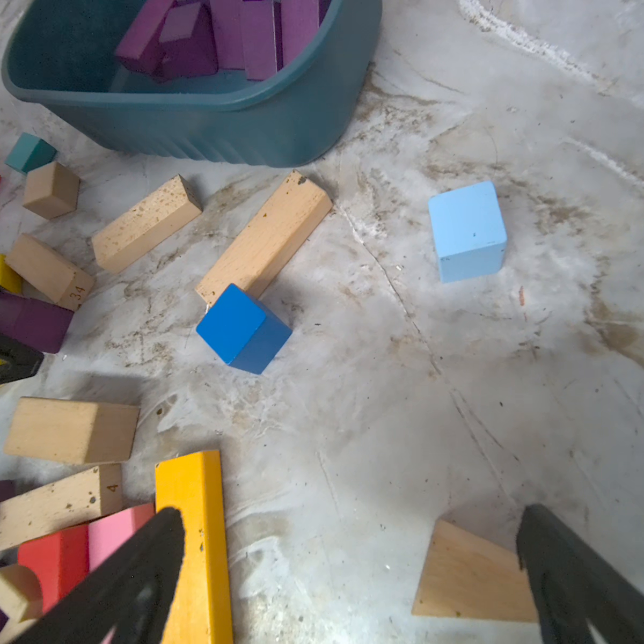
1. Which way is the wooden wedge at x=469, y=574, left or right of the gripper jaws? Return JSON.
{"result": "right"}
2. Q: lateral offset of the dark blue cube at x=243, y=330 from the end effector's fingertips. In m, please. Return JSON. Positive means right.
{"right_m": -0.054}
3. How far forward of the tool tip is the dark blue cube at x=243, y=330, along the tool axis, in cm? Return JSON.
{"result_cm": 9.1}
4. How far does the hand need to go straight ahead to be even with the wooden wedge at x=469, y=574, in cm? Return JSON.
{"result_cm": 1.3}
